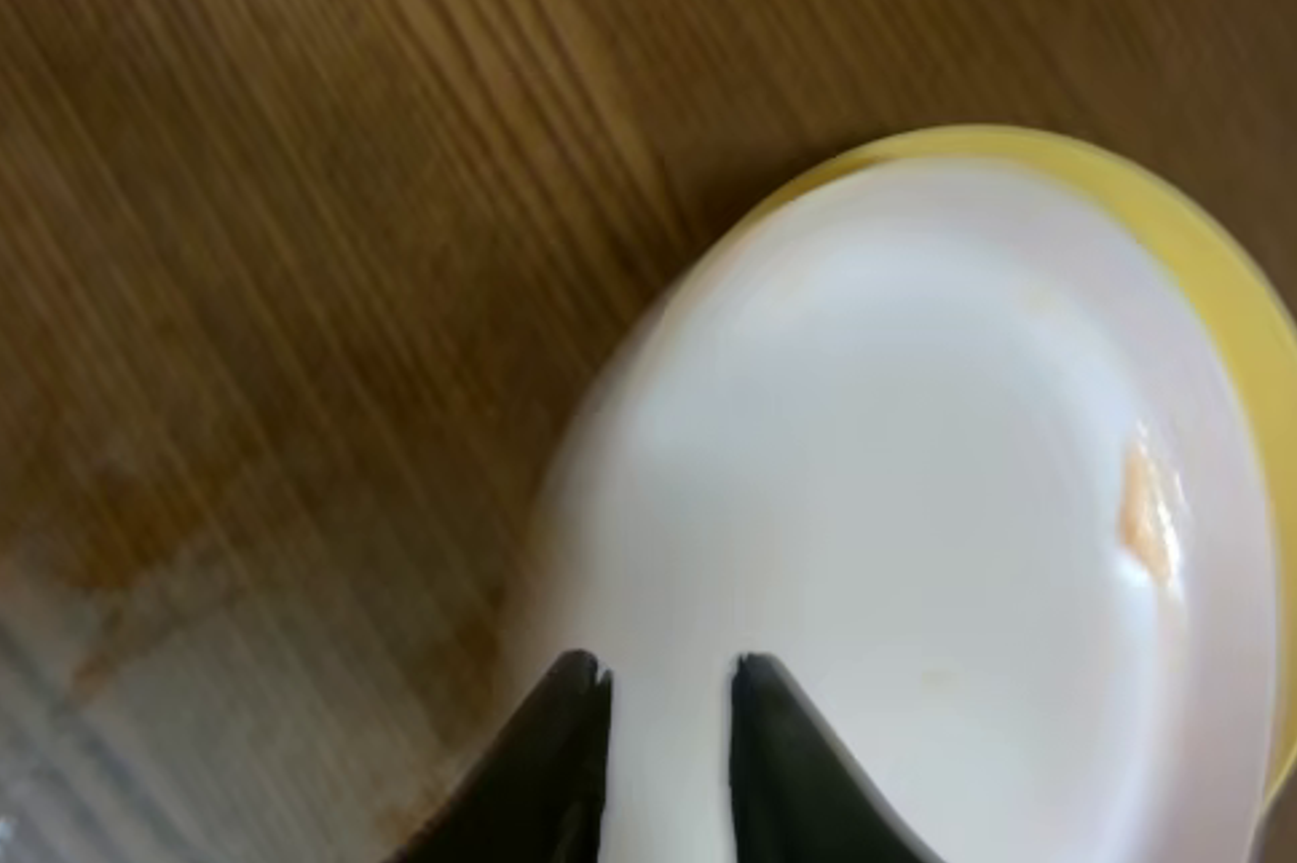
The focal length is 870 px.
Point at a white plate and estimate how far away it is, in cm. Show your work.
Position in the image: (907, 491)
Edge pixels: (553, 511), (1266, 511)
Size in the image = 1266 - 553 = 713 px
Real size ≈ 17.7 cm
Distance from the camera = focal length × real size / size in the image = 870 × 17.7 / 713 = 21.6 cm
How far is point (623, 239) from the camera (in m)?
0.21
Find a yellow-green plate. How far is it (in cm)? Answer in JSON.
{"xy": [1268, 360], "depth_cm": 22.0}
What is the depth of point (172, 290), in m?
0.19
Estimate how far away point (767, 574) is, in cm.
20.6
